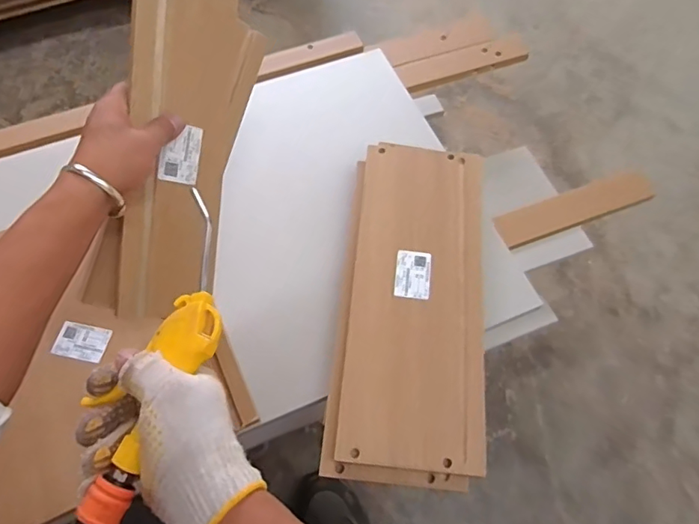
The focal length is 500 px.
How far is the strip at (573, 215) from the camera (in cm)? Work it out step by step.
Endpoints: (499, 234), (648, 180)
True size ≈ 22.4 cm
Size in pixels = sqrt((648 - 499)^2 + (234 - 180)^2) = 158 px
Depth = focal length * true size / size in pixels = 500 * 22.4 / 158 = 70.9 cm
